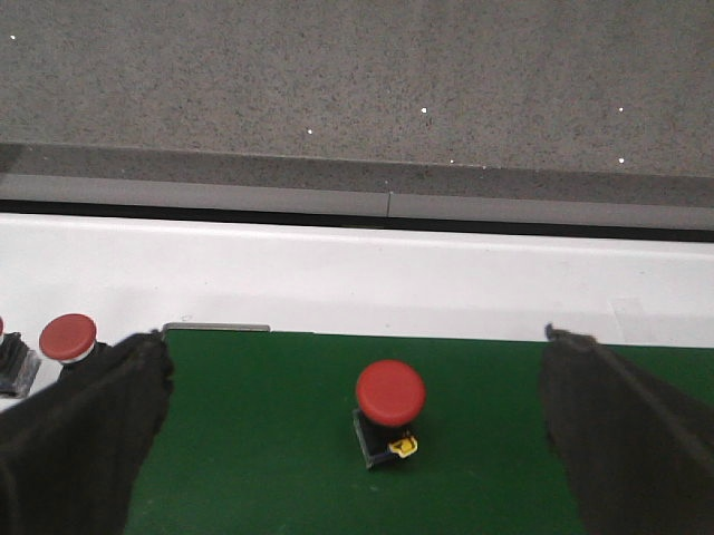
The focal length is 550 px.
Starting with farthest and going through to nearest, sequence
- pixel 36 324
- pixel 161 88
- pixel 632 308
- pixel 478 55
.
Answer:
pixel 478 55 → pixel 161 88 → pixel 632 308 → pixel 36 324

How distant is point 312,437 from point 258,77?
1.206ft

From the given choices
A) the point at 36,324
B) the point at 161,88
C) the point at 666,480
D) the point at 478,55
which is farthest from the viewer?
the point at 478,55

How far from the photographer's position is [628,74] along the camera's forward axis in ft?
1.960

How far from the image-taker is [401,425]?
0.309 meters

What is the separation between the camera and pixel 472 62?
1.960 ft

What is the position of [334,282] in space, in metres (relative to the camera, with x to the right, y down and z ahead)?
(-0.023, 0.037, 0.516)

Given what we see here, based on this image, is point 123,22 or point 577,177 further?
point 123,22

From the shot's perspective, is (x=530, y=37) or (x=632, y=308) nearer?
(x=632, y=308)

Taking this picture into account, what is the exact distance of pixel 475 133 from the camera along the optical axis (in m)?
0.520

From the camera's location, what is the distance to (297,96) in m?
0.544

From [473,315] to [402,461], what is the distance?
183mm

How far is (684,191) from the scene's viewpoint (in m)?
0.511

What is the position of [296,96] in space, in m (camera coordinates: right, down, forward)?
(-0.061, -0.146, 0.544)

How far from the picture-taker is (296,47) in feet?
1.972

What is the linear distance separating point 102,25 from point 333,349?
46.2 cm

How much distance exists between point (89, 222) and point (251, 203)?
0.164 metres

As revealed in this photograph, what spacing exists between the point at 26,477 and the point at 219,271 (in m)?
0.467

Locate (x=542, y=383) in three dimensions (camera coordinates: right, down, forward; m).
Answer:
(0.035, 0.027, 0.105)

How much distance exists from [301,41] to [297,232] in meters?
0.218

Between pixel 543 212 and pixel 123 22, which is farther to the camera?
pixel 123 22

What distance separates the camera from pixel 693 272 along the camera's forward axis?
1.772ft

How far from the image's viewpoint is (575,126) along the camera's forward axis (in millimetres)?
533
